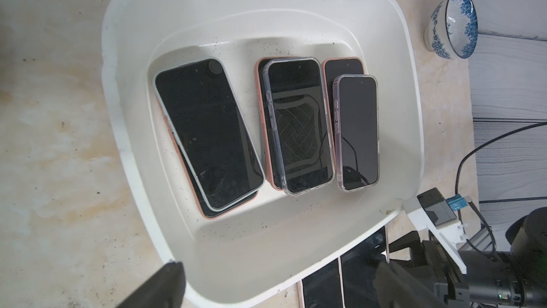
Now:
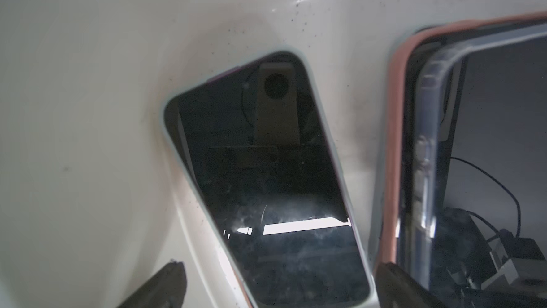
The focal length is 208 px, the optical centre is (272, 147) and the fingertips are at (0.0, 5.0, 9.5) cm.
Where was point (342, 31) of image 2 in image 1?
[236, 58]
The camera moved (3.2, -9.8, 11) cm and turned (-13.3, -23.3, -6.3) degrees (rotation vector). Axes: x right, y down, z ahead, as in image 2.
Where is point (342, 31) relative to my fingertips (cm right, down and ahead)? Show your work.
Match in image 1: (236, 58)
Lens distortion: small, but non-square pixels can throw off triangulation
Depth ~ 10.3 cm
Right of the camera ~ 3.5 cm
Down from the camera ~ -5.4 cm
Offset = (right, down, depth) - fingertips = (3.5, -5.4, 10.3) - (0.0, 5.0, 9.5) = (3.5, -10.4, 0.8) cm
Would the fingertips close on that exact spot? no
